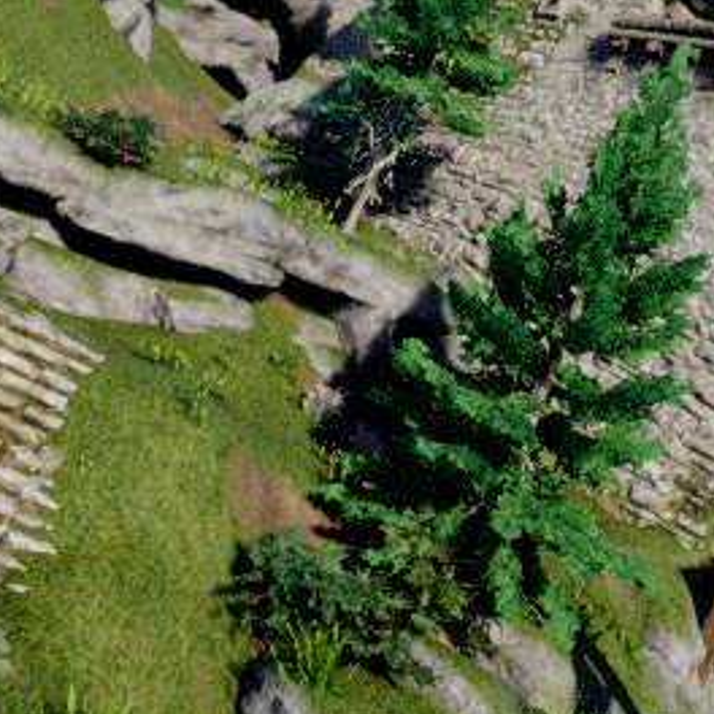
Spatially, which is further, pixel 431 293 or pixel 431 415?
pixel 431 293

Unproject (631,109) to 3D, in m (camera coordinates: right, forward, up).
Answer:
(3.66, 11.59, 3.38)

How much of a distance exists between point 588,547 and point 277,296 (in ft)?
22.8

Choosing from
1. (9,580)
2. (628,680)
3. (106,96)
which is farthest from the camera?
(106,96)

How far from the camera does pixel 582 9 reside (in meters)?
21.4

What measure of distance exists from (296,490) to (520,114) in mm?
13607

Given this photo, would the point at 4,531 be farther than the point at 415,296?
No

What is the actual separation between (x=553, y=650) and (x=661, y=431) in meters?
7.12

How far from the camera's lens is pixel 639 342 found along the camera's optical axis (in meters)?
12.0

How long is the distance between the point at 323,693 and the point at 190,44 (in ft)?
84.2

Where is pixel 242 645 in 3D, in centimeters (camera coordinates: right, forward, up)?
(-128, 979, -296)

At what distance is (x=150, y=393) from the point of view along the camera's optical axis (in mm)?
10990

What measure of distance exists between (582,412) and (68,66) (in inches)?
608

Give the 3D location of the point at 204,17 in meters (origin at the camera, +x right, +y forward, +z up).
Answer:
(-5.70, 30.10, 12.61)

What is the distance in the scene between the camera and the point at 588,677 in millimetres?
12626

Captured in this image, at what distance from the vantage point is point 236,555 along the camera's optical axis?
10259mm

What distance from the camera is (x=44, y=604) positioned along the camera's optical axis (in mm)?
8644

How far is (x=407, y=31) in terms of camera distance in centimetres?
1790

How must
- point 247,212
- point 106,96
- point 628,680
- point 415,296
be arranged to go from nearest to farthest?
point 628,680 → point 247,212 → point 415,296 → point 106,96

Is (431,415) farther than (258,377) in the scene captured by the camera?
No

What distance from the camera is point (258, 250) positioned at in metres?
15.0

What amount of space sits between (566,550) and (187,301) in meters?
6.96

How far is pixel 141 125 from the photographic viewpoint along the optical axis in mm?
14625
